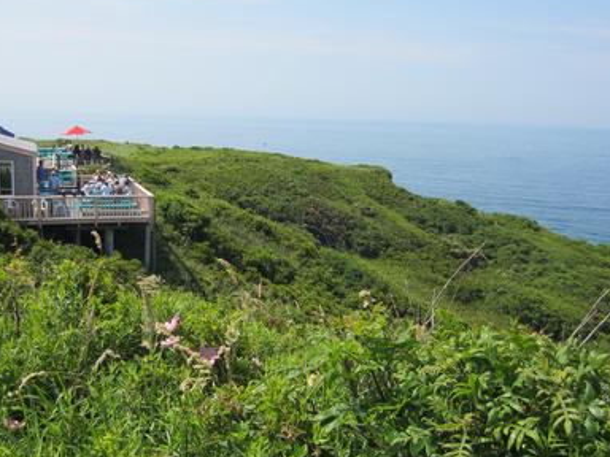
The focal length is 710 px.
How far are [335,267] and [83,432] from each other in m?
27.0

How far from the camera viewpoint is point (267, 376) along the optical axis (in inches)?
162

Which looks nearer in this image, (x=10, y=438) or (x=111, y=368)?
(x=10, y=438)

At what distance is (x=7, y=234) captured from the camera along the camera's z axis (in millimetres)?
17874

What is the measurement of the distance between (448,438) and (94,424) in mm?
1868

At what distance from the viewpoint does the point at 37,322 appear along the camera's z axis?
480 centimetres

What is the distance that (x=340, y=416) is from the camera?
10.8 feet

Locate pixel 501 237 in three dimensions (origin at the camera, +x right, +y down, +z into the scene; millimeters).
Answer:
(12459, 564, 45055)

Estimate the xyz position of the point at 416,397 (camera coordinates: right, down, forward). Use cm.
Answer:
(53, 80, 332)

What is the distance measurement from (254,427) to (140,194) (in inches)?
787

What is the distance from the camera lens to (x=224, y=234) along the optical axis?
2660cm

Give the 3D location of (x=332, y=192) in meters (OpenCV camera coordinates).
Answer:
(1.75, -2.25, 44.82)

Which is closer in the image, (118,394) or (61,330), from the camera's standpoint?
(118,394)

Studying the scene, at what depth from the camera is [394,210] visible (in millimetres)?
46879

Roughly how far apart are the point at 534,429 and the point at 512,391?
0.21 meters

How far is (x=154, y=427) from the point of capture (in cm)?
380

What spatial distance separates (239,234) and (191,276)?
8.20 metres

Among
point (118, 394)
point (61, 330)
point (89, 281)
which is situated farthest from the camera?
point (89, 281)

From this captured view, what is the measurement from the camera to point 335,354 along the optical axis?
3.34m

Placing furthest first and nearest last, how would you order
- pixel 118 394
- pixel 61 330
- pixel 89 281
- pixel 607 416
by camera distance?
pixel 89 281 > pixel 61 330 > pixel 118 394 > pixel 607 416

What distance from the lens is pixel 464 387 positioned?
317cm

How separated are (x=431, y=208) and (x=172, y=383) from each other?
146 feet

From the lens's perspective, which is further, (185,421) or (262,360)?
(262,360)
